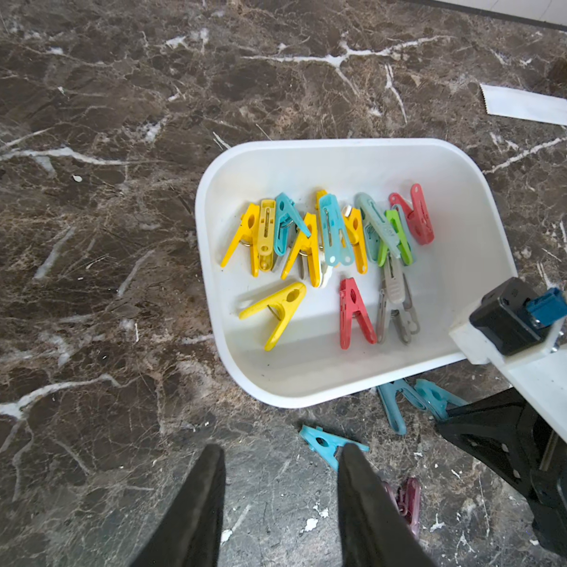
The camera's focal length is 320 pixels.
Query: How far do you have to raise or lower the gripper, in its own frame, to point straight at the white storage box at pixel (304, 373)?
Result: Down: 8.2 centimeters
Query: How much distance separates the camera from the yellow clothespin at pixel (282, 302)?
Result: 24.7 centimeters
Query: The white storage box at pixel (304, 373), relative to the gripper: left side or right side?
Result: Right
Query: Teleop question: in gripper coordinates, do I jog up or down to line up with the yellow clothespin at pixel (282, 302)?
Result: Down
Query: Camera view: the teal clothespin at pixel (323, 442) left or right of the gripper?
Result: Right
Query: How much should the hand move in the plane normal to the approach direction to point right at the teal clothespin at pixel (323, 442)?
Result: Right: 3.4 centimeters / down: 12.3 centimeters
